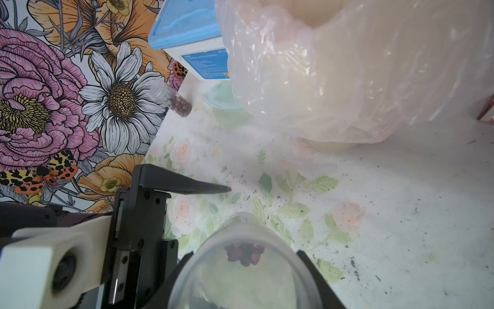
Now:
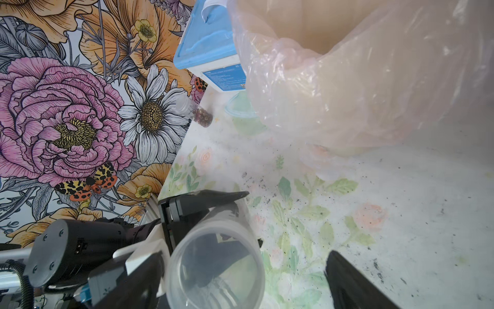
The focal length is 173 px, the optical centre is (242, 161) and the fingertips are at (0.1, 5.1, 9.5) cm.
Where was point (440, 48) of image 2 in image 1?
[445, 30]
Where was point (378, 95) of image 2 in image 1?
[375, 82]
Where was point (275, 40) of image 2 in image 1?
[264, 9]
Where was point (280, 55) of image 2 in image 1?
[270, 22]
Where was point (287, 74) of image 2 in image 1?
[277, 46]
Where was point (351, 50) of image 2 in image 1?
[354, 21]
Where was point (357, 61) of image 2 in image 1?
[360, 36]
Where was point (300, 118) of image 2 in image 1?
[289, 104]
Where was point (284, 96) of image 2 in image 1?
[273, 75]
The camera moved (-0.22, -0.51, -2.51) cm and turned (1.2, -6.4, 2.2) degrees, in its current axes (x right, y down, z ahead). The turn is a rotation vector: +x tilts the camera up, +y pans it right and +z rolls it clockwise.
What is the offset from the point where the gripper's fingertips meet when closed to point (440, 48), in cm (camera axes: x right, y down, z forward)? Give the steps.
Same point in image 1: (445, 30)
Lens distortion: small
Without the rotation = (445, 30) rotated by (-1.2, 6.4, -2.2) degrees = (487, 7)
Shift in x = 487 - 440 = 47 px
Pixels from centre = 487 - 242 = 245 px
Depth = (focal length · move right - pixels from centre · move ahead) / shift = (173 · (-0.22) - 245 · (-2.51)) / 47 = (-38.06 - (-614.95)) / 47 = 576.89 / 47 = 12.3 cm
Right of the camera ≈ 14.0 cm
Down from the camera ≈ -7.5 cm
From the fingertips = (right, down, depth) - fingertips = (14.0, -7.5, 12.3) - (0.1, 5.1, 9.5) = (13.9, -12.6, 2.8) cm
If I closed now, would that point be between the fingertips? no
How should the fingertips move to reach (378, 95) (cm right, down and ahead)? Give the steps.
Same point in image 1: (375, 82)
Lens distortion: small
Without the rotation = (375, 82) rotated by (-1.2, 6.4, -2.2) degrees = (404, 73)
Shift in x = 404 - 378 = 26 px
Pixels from centre = 404 - 242 = 162 px
Depth = (focal length · move right - pixels from centre · move ahead) / shift = (173 · (-0.22) - 162 · (-2.51)) / 26 = (-38.06 - (-406.62)) / 26 = 368.56 / 26 = 14.2 cm
Right of the camera ≈ 11.2 cm
Down from the camera ≈ -5.1 cm
From the fingertips = (right, down, depth) - fingertips = (11.2, -5.1, 14.2) - (0.1, 5.1, 9.5) = (11.1, -10.2, 4.7) cm
If I closed now, would that point be between the fingertips? no
